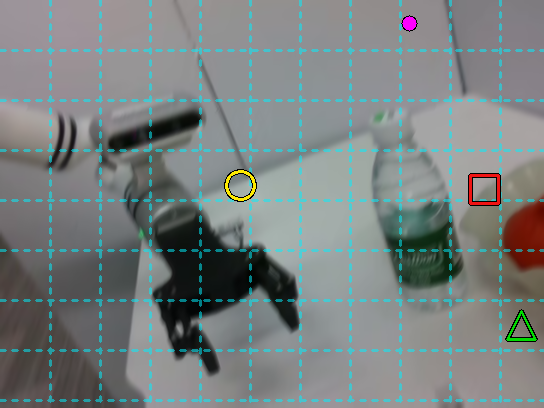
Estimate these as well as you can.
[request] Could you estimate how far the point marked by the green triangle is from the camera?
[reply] Approximately 404 mm
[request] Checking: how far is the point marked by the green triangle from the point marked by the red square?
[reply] Approximately 136 mm
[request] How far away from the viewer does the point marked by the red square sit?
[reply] Approximately 486 mm
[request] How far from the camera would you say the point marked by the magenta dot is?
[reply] Approximately 819 mm
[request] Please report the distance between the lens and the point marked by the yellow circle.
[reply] Approximately 848 mm
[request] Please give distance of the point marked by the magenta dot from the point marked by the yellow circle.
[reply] Approximately 372 mm
